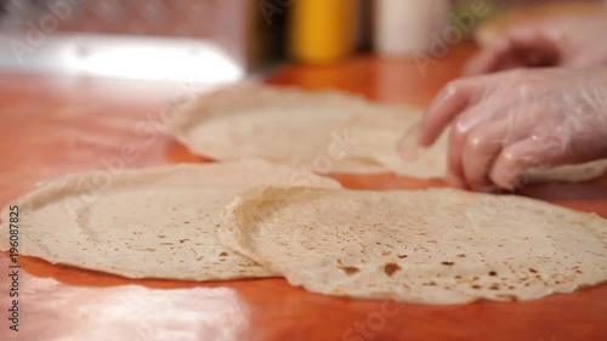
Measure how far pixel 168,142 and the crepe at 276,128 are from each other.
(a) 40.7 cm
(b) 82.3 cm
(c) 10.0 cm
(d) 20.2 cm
(c) 10.0 cm
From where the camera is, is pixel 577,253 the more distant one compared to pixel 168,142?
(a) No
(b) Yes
(a) No
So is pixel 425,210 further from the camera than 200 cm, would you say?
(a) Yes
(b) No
(b) No
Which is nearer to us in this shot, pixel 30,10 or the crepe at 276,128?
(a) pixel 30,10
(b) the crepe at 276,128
(b) the crepe at 276,128
